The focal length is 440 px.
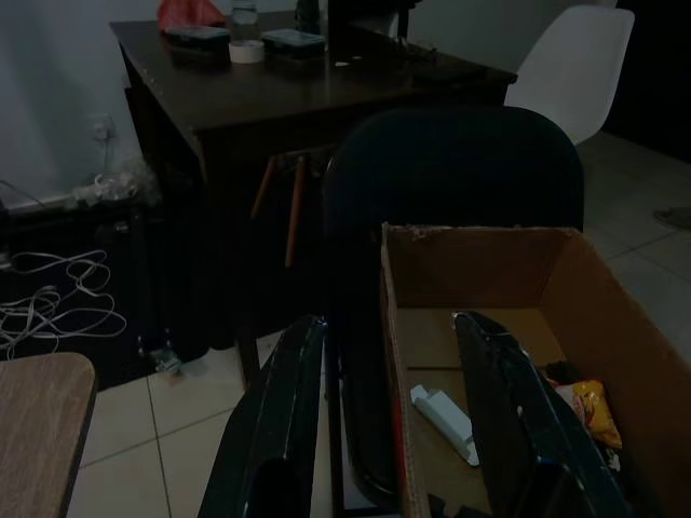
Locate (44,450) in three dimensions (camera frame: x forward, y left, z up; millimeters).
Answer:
(233, 164, -102)

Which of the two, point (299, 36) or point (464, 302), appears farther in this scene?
point (299, 36)

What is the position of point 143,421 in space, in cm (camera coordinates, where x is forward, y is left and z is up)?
(99.1, 47.5, -36.8)

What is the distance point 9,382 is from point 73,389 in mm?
41

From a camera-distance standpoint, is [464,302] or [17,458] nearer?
[17,458]

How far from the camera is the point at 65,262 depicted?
4.434ft

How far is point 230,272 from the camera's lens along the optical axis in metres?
0.808

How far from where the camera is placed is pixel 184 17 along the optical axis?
3.787 ft

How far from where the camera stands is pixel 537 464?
66 mm

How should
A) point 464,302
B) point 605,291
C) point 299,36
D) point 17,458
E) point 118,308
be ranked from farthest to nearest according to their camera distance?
point 118,308
point 299,36
point 464,302
point 605,291
point 17,458

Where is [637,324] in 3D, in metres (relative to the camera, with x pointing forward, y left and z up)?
(0.524, -0.340, -0.078)

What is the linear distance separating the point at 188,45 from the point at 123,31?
1.015 feet

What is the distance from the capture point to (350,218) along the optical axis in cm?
64.6

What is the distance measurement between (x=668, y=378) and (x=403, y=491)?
0.314 metres

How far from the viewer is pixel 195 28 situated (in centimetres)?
102.0

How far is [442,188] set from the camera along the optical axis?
2.165 feet

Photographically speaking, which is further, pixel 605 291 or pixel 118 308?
pixel 118 308

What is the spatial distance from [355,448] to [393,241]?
292 mm

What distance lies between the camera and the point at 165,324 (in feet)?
3.746

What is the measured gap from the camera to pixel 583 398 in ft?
1.791

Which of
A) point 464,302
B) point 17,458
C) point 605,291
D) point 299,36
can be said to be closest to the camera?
point 17,458

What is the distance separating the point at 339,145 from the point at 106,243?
1126 millimetres

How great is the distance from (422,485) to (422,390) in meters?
0.259
